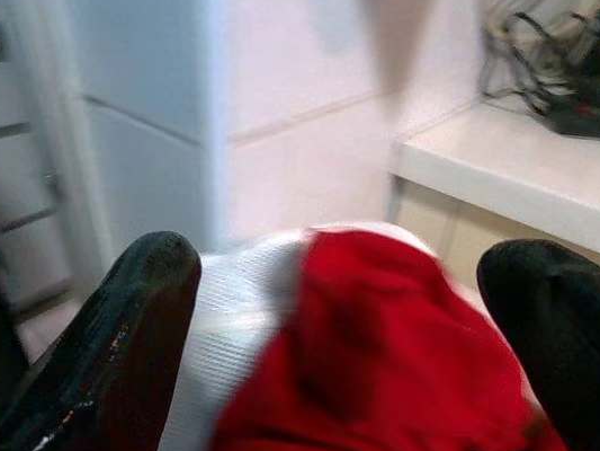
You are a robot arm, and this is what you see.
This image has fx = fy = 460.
The camera sees the point at (212, 398) at a depth of 20.8 cm.
Comparing how far the point at (457, 189) and the red garment located at (387, 363) are from the camera, the nearer is the red garment located at (387, 363).
The point at (130, 423) has a depth from the camera of 6.4 cm.
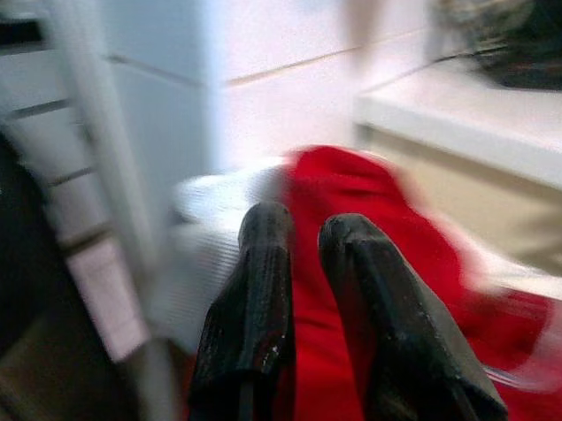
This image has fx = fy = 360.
The camera sees the point at (332, 46) at a depth of 30.1 cm.
Comparing how far the point at (527, 359) and the point at (529, 218) are from the camera, the nearer is the point at (527, 359).
The red garment located at (352, 184) has a depth from the camera of 17.5 cm.
